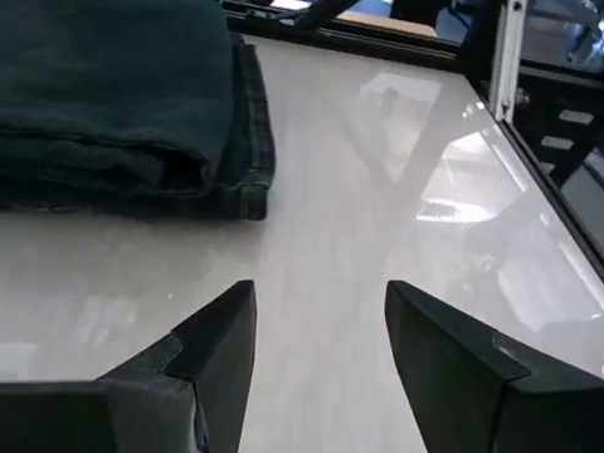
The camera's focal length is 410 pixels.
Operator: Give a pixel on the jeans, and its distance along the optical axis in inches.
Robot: <66, 113>, 8.7 inches
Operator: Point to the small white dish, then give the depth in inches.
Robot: I can't tell, because I don't see any small white dish.
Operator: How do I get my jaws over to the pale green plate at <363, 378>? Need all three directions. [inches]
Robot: I'd need a view that shows the pale green plate, and this one doesn't.
